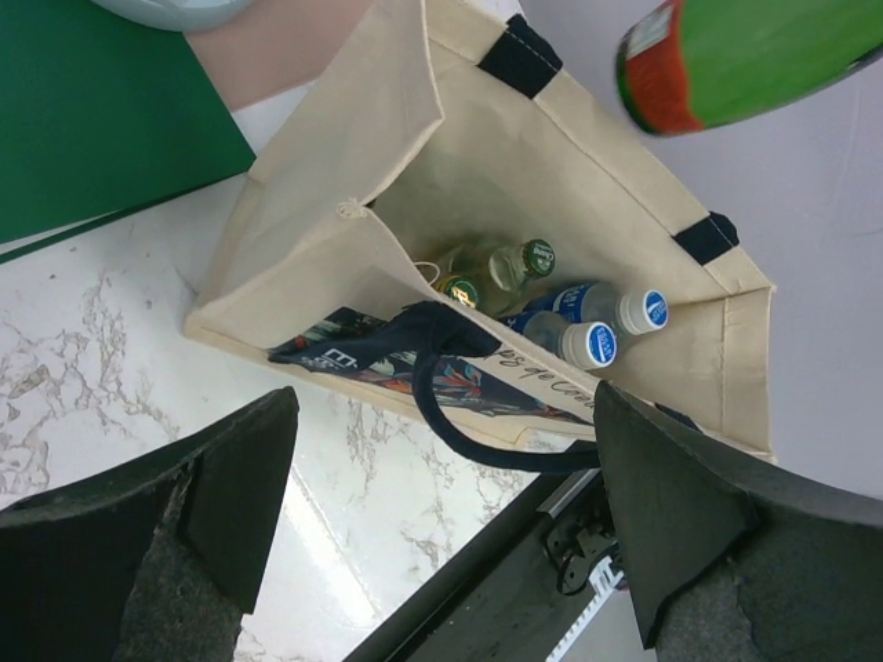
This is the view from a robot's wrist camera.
After turning the image 90 degrees clockwise, is the green folder below or above the green bottle seen at 704,62?
above

When adding a border on one side to centre the green folder, which side is left without a border, right or left?
right

For the longest reach from an image edge to the green bottle seen at 704,62, should the arm enter from the right or left edge?
left

